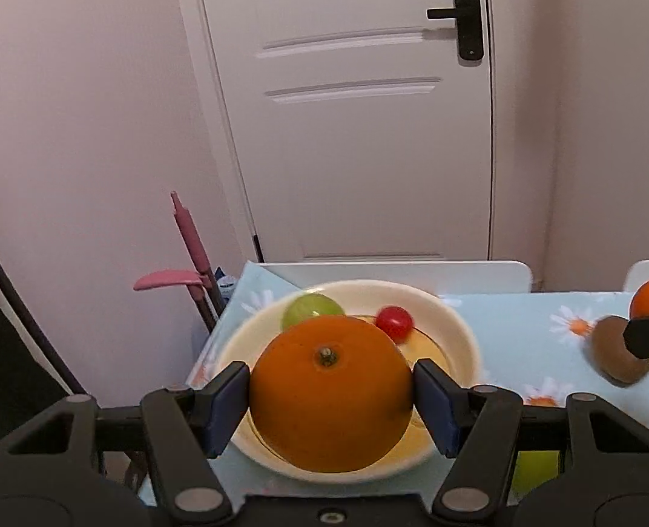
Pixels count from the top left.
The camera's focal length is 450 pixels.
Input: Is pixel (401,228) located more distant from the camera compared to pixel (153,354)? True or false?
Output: True.
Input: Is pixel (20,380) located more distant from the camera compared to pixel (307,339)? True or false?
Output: True.
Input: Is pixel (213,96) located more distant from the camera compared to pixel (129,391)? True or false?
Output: True.
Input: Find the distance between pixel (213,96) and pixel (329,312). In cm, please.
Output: 107.0 cm.
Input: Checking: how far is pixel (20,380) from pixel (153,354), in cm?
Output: 55.6 cm.
